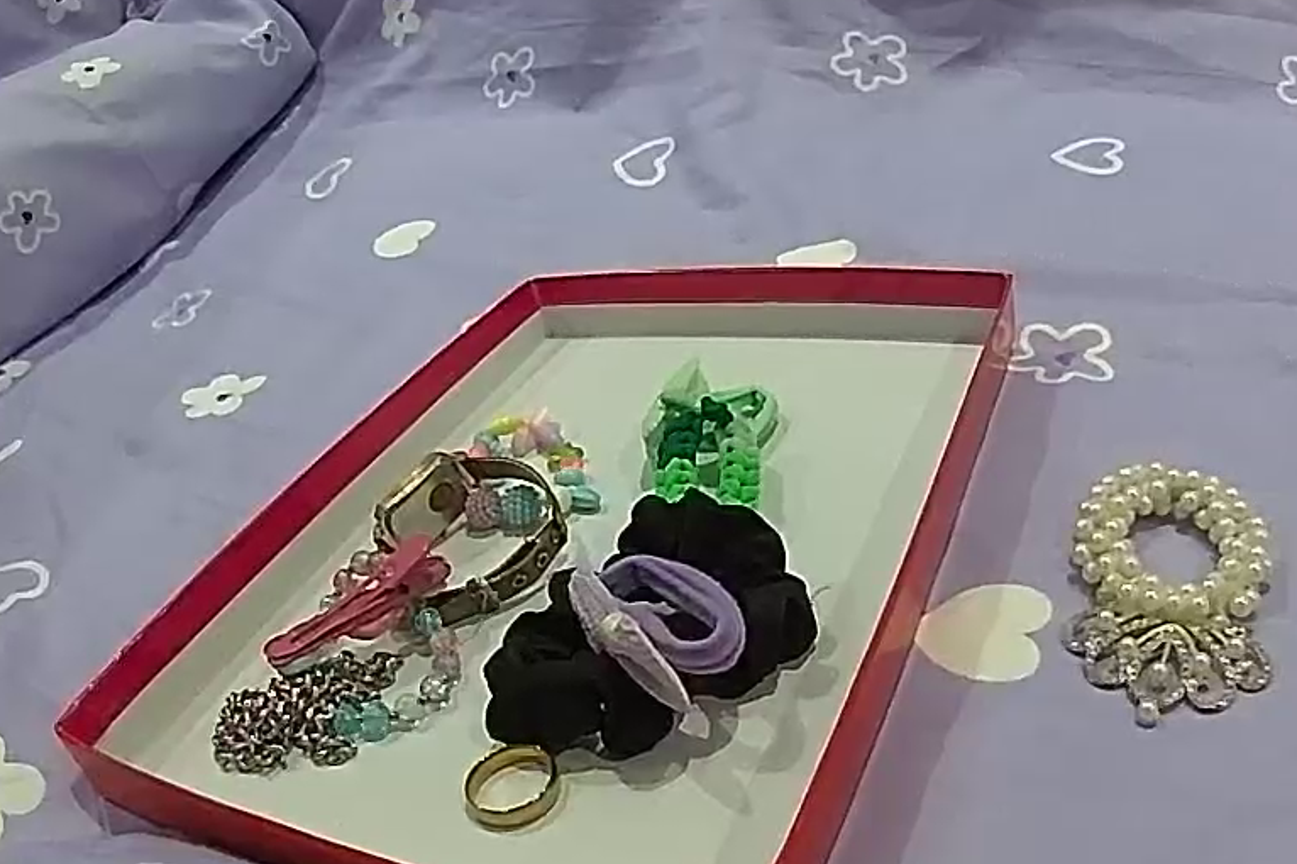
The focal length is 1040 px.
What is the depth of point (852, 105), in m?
0.50
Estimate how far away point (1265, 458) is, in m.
0.27
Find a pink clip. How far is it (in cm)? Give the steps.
Position in the image: (408, 570)
Edges: (285, 668), (434, 556)
Apparent span = √((434 - 285)² + (668 - 556)²) = 186 px
Physical span ≈ 5.3 cm
Depth = focal length · physical span / apparent span = 1040 · 5.3 / 186 = 29.6 cm
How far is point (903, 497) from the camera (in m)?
0.30
